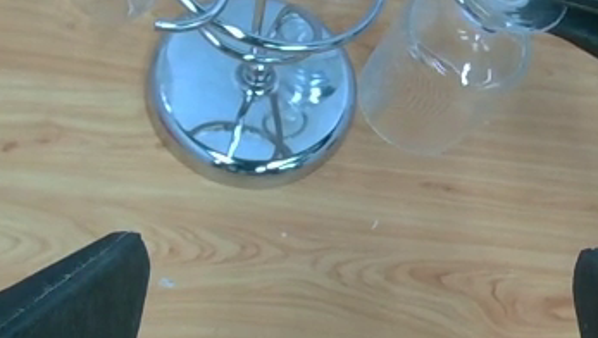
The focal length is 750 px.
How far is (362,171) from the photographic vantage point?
1.741ft

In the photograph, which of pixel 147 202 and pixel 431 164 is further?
pixel 431 164

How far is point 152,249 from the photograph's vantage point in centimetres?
48.7

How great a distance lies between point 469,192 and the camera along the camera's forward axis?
1.764 ft

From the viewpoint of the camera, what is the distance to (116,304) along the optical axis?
0.136 m

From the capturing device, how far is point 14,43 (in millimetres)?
525

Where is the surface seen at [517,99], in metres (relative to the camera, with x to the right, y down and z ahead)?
(0.173, -0.055, 0.575)

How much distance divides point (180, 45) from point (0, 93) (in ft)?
0.399

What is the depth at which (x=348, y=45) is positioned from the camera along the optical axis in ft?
1.863

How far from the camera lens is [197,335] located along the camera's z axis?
0.470 metres

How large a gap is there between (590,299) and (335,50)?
0.424 meters

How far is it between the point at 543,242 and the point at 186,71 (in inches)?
11.08

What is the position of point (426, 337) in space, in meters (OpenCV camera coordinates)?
(0.086, 0.112, 0.492)

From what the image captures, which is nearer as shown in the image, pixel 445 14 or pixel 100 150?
pixel 445 14

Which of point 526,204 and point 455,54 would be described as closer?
point 455,54

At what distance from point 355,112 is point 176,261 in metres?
0.169

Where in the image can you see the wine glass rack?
(252, 99)

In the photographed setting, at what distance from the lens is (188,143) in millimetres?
498
